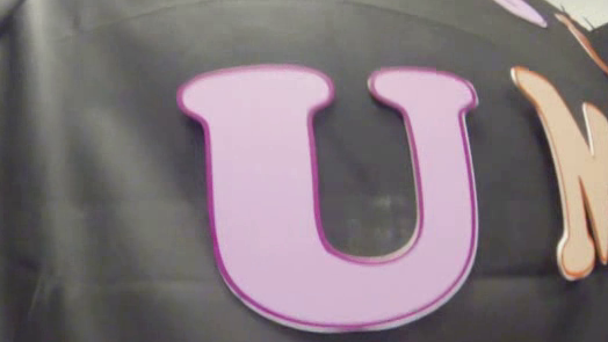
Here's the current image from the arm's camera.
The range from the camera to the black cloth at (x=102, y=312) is 0.276 m.
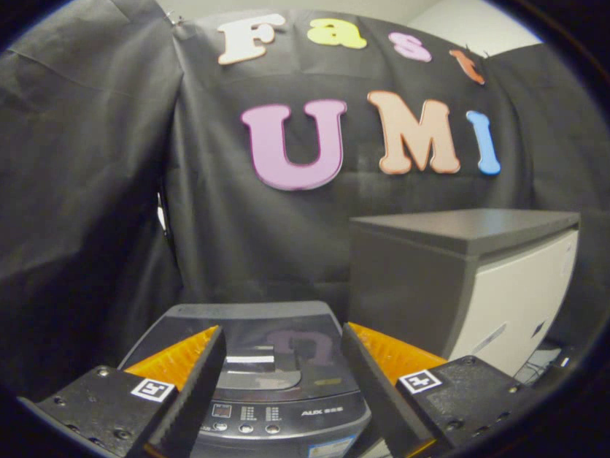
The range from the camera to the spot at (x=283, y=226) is 0.563 m.
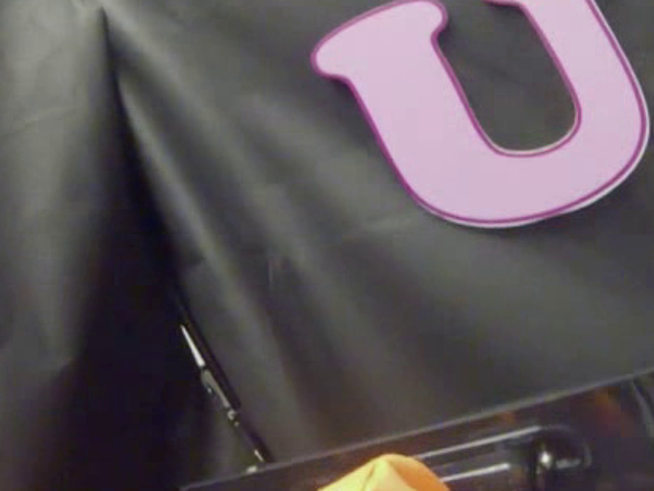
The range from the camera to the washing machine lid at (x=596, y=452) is 0.241 m.
